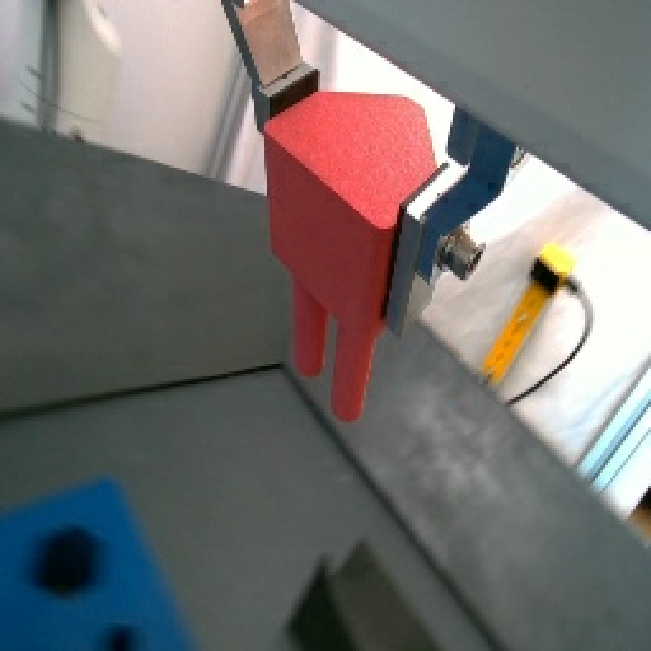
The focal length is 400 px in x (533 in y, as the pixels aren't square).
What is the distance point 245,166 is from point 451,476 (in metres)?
0.78

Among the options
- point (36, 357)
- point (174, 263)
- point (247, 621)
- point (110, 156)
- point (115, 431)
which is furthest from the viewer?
point (174, 263)

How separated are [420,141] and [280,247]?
52 millimetres

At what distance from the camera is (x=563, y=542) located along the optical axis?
1.634 ft

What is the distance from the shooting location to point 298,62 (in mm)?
131

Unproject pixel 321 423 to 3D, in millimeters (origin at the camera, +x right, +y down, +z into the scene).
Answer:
(6, 108, 605)

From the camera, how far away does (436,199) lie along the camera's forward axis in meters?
0.10

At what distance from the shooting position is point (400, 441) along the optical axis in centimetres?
57.5

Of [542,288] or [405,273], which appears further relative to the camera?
[542,288]

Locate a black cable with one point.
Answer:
(588, 321)

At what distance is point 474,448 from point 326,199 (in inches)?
20.53

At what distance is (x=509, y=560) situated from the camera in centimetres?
49.6

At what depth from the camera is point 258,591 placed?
36.8cm

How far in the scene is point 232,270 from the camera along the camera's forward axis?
574 millimetres

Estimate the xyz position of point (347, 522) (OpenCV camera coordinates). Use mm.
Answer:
(36, 179, 487)

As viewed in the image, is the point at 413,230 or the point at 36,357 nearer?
the point at 413,230

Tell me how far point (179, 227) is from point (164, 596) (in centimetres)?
34.1

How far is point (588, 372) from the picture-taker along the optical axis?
605 mm
